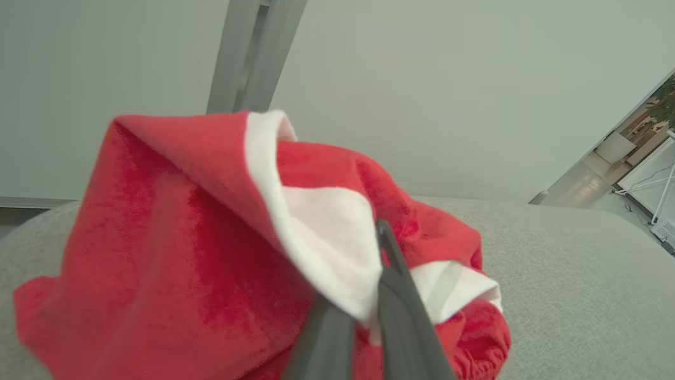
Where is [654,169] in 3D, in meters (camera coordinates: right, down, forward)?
(2.953, -0.200, 2.648)

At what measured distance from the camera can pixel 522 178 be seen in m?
0.881

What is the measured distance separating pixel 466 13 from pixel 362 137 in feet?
0.824

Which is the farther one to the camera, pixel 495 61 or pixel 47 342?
pixel 495 61

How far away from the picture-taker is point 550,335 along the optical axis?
0.217 m

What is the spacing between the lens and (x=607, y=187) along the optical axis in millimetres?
3007

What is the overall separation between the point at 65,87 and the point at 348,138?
382mm

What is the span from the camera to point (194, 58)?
15.32 inches

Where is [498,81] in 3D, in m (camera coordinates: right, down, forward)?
(0.307, -0.207, 0.582)

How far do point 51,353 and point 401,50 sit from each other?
1.625 ft

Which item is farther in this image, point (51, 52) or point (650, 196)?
point (650, 196)

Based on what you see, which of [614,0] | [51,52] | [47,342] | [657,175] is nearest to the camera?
[47,342]

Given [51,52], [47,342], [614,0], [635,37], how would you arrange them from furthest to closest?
1. [635,37]
2. [614,0]
3. [51,52]
4. [47,342]

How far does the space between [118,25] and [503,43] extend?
0.558 meters

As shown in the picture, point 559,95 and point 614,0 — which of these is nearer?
point 614,0

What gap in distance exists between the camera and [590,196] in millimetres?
2532

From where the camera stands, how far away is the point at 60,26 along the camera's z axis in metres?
0.322

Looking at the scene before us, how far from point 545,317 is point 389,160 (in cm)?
43.5

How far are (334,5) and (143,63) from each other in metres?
0.240

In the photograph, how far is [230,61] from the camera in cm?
40.8

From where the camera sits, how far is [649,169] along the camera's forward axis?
267.4 cm

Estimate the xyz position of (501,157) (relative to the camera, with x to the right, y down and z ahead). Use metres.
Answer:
(0.416, -0.083, 0.766)

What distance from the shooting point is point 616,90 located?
2.433ft
